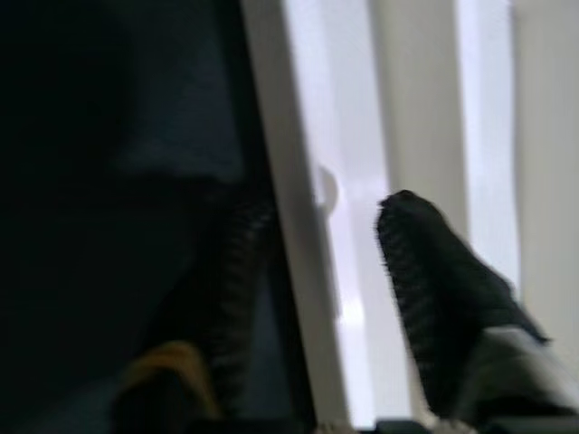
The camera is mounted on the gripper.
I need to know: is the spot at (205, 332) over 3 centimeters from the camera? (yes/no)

Yes

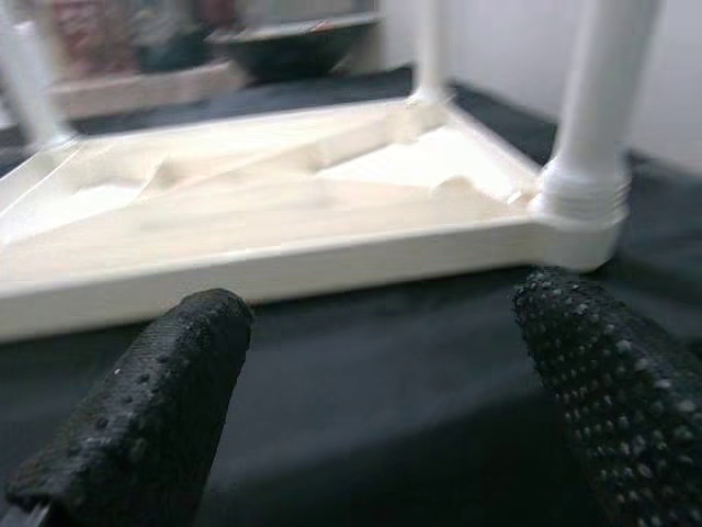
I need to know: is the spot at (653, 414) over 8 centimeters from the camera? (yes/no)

No

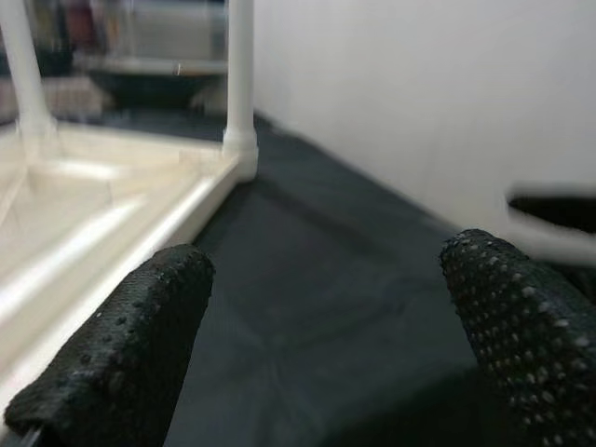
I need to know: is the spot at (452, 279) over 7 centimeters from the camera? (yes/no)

Yes

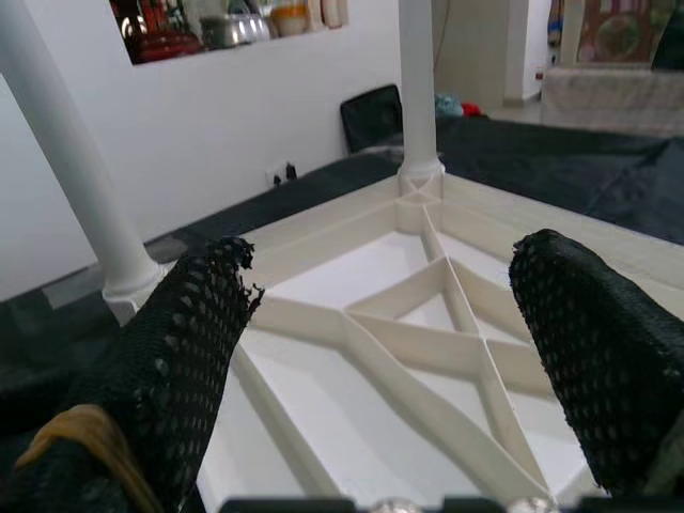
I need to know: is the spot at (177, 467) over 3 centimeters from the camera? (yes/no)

Yes

